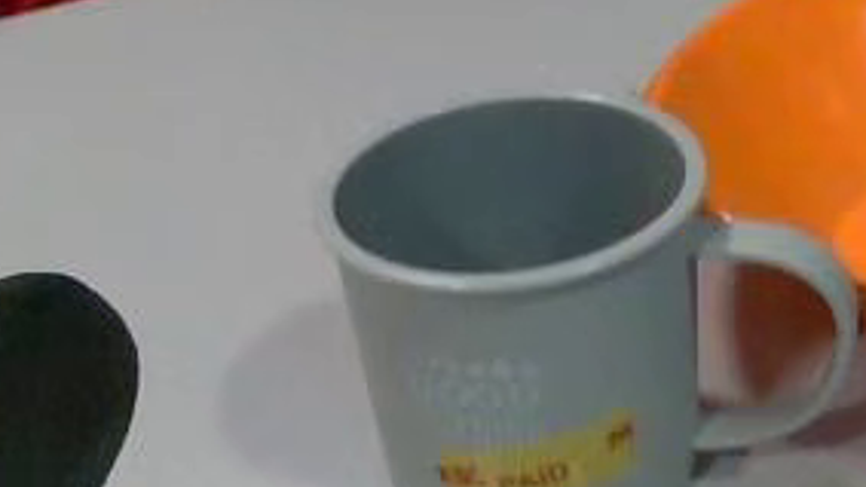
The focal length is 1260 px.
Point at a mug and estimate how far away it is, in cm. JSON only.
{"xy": [530, 317], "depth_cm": 23.9}
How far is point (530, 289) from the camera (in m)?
0.236
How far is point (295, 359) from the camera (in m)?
0.355
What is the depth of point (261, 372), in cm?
35.4
